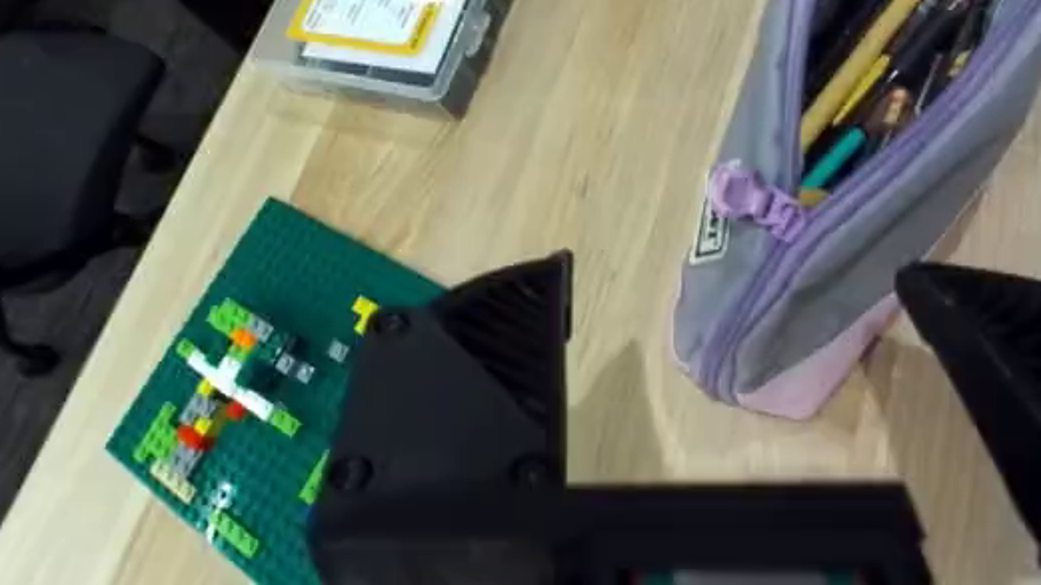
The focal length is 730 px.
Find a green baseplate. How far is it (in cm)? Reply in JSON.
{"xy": [294, 274], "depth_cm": 39.8}
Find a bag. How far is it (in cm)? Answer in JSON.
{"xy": [788, 304], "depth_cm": 25.1}
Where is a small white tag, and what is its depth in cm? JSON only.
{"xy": [712, 224], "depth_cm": 27.2}
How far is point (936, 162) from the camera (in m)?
0.236
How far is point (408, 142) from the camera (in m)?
0.414
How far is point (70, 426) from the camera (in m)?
0.410
